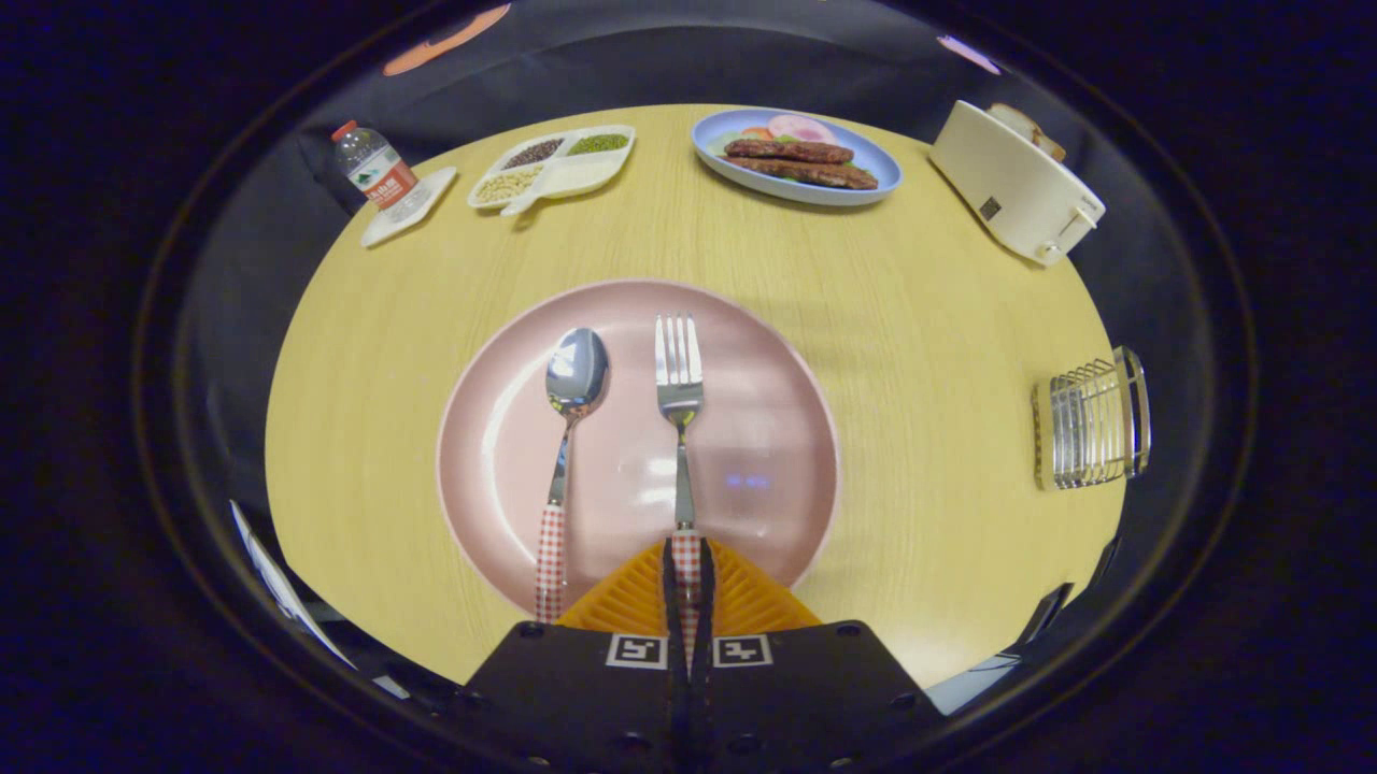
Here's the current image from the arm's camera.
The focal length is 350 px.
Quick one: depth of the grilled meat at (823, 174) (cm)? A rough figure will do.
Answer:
Its depth is about 21 centimeters.
